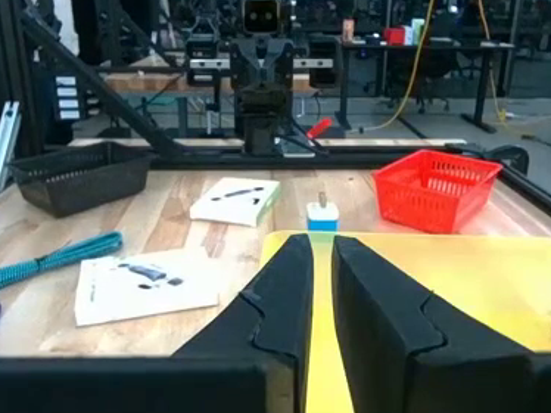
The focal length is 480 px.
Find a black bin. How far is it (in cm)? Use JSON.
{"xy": [75, 179], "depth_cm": 57.0}
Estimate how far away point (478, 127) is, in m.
4.135
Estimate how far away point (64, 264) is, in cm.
46.6
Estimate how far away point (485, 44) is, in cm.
410.7
